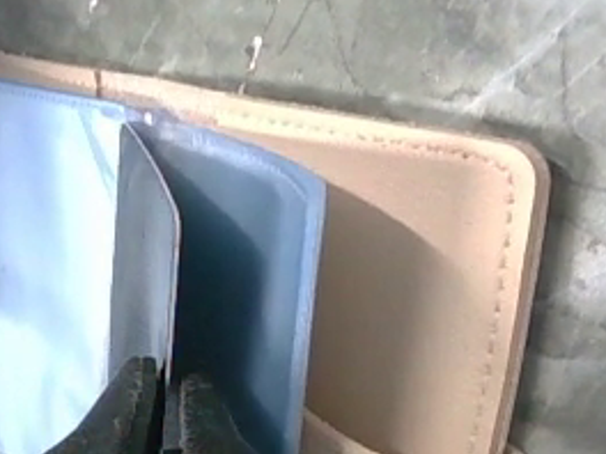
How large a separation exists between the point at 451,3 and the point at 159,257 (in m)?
0.060

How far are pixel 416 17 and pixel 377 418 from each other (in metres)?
0.058

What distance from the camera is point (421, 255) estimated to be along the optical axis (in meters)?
0.125

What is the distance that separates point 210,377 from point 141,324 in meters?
0.021

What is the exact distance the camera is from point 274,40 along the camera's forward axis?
5.99 inches

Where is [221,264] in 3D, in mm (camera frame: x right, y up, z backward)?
(-13, -6, -142)

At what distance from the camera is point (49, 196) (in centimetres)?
18.8

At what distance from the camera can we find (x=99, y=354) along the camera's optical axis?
18.3 centimetres

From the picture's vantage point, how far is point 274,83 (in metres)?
0.153

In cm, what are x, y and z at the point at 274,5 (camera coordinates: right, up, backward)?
(-0.5, 3.6, -15.1)

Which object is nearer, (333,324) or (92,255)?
(333,324)

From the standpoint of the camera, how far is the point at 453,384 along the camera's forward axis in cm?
12.4

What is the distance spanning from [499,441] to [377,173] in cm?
4.0

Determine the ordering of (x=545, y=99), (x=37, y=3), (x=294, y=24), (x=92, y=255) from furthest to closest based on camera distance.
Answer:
(x=37, y=3)
(x=92, y=255)
(x=294, y=24)
(x=545, y=99)

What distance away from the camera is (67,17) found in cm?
19.5

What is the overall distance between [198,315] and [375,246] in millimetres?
34

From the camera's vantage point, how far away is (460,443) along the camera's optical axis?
124 millimetres

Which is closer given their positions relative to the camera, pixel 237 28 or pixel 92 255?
pixel 237 28

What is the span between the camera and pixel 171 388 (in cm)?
13.6

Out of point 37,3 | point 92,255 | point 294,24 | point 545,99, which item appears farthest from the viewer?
point 37,3

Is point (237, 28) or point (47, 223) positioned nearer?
point (237, 28)

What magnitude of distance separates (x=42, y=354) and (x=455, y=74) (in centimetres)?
11.8

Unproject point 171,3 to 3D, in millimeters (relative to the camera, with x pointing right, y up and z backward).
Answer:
(-25, 42, -170)
